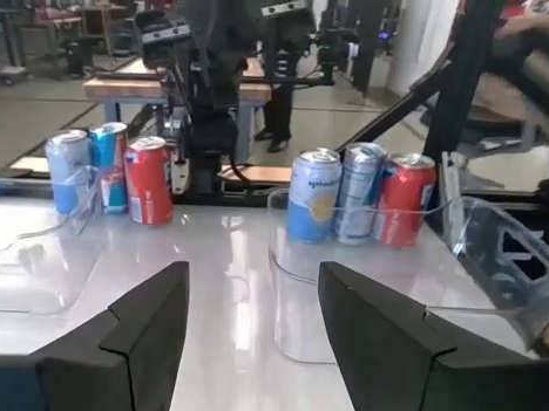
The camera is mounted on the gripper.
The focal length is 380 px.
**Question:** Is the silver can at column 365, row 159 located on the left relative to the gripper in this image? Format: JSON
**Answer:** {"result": false}

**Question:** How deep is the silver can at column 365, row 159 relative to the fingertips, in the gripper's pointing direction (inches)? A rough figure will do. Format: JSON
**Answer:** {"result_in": 15}

